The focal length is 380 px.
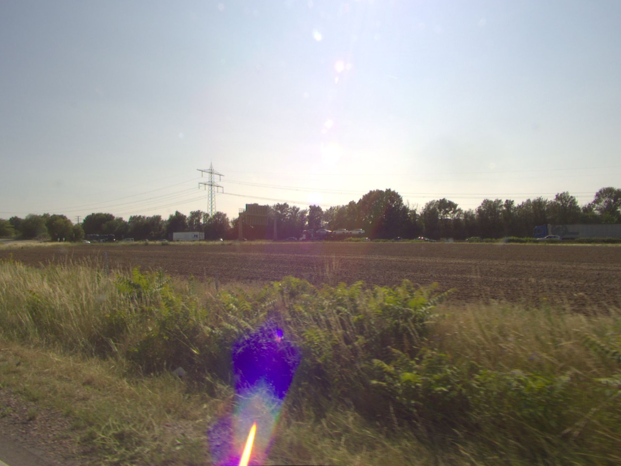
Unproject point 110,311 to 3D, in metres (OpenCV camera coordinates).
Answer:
(-3.40, 1.28, 6.29)

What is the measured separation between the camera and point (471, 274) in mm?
14898

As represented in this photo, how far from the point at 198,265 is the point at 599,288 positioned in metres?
15.4

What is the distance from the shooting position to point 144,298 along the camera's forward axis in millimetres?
6953

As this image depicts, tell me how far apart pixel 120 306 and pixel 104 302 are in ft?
3.36

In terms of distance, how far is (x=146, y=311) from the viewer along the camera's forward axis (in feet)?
22.5

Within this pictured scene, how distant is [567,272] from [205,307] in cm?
1624

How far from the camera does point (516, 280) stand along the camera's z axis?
1305cm

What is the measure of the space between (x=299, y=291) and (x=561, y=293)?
7831mm

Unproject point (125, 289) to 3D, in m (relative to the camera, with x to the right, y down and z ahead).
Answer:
(-3.49, 1.02, 7.00)

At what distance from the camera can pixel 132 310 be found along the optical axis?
20.0ft

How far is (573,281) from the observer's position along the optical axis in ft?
42.6

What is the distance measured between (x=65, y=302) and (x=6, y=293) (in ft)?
7.29

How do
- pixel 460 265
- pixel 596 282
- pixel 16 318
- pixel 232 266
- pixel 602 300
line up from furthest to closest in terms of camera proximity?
pixel 460 265 → pixel 232 266 → pixel 596 282 → pixel 602 300 → pixel 16 318

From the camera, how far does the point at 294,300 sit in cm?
615

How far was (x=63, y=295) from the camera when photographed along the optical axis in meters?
7.24

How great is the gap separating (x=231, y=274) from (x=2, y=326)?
798cm

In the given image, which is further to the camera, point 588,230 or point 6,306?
point 588,230

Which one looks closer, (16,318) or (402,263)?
(16,318)

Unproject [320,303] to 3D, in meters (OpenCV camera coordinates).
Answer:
(0.13, 0.98, 5.55)

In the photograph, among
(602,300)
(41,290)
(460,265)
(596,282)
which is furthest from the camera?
(460,265)

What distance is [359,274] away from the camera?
47.8 ft

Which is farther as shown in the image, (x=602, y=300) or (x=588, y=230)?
(x=588, y=230)
